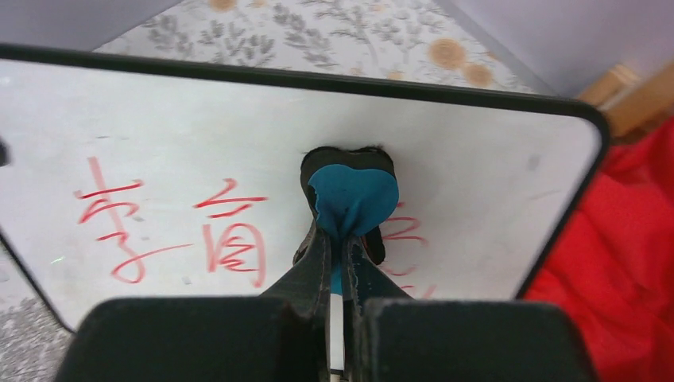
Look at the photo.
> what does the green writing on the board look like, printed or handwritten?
Handwritten, but it's red, not green.
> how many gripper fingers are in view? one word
Two
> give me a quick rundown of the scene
A white board with a dark rim and handwritten characters lies on a floral-patterned surface. The gripper is over it with a teal and black object between its fingers. Bright red material is off to the right.
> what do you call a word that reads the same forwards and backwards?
It's called a palindrome.
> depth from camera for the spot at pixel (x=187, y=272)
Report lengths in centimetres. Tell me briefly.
The camera is separated from the spot at pixel (x=187, y=272) by 19.8 centimetres.
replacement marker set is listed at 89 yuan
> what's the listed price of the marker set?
The marker set is listed at 89 yuan.
